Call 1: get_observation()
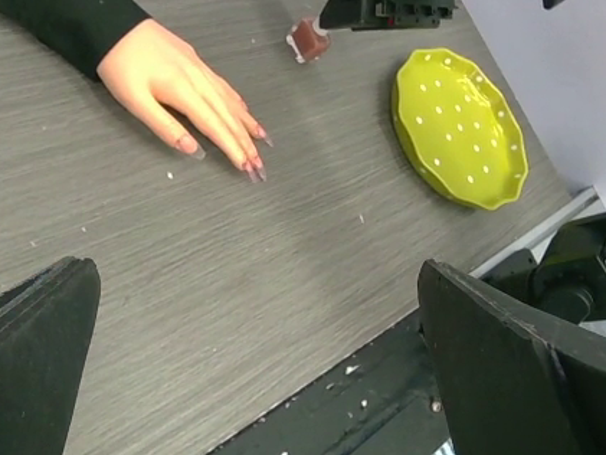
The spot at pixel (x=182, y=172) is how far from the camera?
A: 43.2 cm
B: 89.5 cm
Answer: A
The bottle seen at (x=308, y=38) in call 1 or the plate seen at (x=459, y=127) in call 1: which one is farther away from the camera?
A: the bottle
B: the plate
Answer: B
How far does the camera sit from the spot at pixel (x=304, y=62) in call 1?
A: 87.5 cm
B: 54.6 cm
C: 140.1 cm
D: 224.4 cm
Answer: B
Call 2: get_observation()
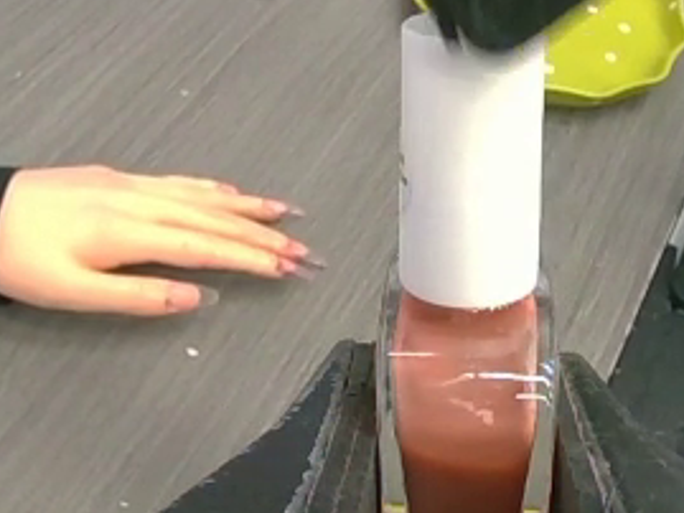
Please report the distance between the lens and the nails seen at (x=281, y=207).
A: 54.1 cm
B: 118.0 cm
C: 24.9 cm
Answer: A
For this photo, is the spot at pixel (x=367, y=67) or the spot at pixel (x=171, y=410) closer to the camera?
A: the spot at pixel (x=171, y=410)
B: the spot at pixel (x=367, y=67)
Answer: A
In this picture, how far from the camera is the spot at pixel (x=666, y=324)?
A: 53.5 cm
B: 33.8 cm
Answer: A
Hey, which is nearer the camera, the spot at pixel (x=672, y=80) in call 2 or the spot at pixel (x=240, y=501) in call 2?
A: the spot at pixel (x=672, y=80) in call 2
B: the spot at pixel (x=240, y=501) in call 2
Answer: B
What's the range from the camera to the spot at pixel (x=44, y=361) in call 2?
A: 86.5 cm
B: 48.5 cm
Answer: B
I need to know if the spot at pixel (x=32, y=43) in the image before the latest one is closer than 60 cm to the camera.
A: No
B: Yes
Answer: B
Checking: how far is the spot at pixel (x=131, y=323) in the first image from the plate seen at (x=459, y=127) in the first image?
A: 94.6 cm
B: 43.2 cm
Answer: B
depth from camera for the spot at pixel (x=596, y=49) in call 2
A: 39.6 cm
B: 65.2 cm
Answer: B
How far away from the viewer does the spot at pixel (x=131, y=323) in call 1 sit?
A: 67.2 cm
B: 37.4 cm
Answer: B
